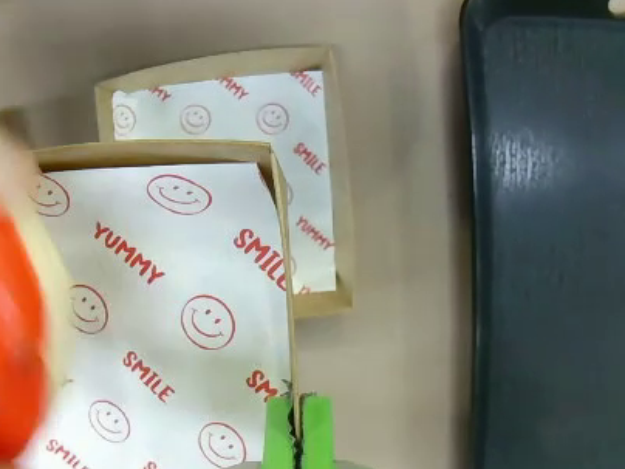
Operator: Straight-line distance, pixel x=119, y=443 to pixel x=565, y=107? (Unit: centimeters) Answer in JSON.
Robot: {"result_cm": 29.4}
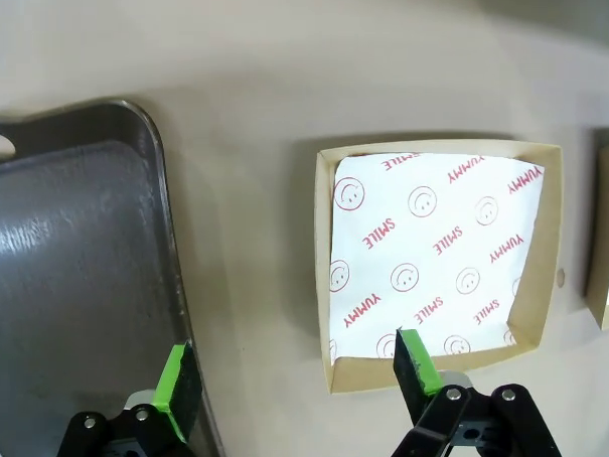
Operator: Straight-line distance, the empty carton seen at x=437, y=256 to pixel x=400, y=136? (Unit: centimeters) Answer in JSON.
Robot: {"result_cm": 7.3}
